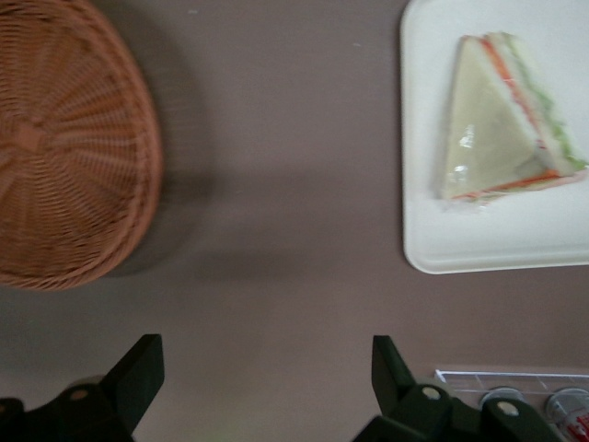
### Distance of the reddish-brown wicker basket at pixel <63, 148> from the lens in centimeters? Tell me briefly.
Depth: 34.8 cm.

### Between the reddish-brown wicker basket at pixel <63, 148> and the sandwich at pixel <505, 125>, what's the distance in centimeters? Tell me briefly.
Approximately 41.5 cm.

### Which is closer to the camera if you compare the sandwich at pixel <505, 125> and the cream tray at pixel <488, 243>? Tell me briefly.
The sandwich, I think.

### which is nearer, the surface at <364, 368> or the surface at <262, 58>
Tell me briefly.
The surface at <262, 58> is nearer.

### In this picture, how far from the camera is the surface at <168, 18> in centimeters? Tell me briefly.
Roughly 31.6 cm from the viewpoint.

### Tell me which of the surface at <477, 121> and the surface at <28, 334> sits nearer to the lens. Tell me briefly.
The surface at <477, 121> is in front.

### Depth estimate for the surface at <57, 275>, please. (in centimeters) Tell me briefly.
34.6 cm.

